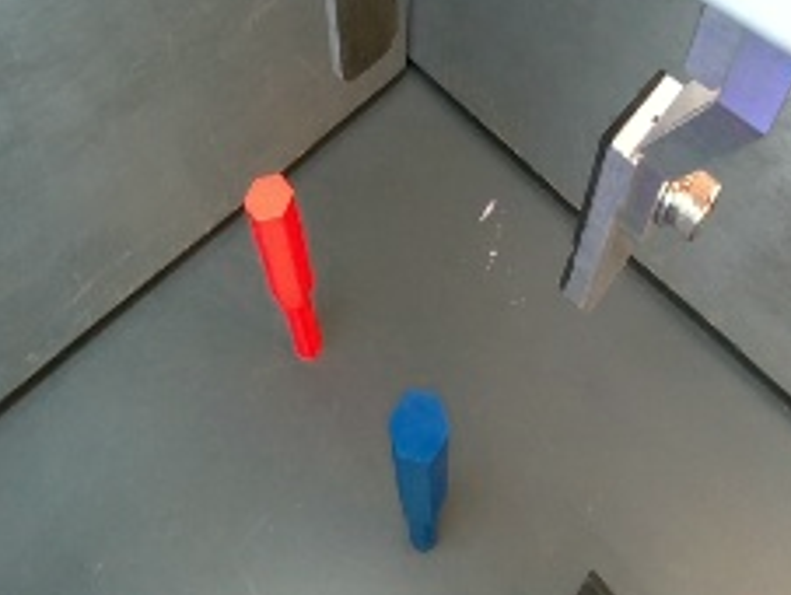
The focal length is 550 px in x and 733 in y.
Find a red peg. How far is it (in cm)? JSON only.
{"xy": [271, 208], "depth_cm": 24.6}
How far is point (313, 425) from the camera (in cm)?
30.5
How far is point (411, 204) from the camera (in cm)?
37.8
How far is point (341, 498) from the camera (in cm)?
28.6
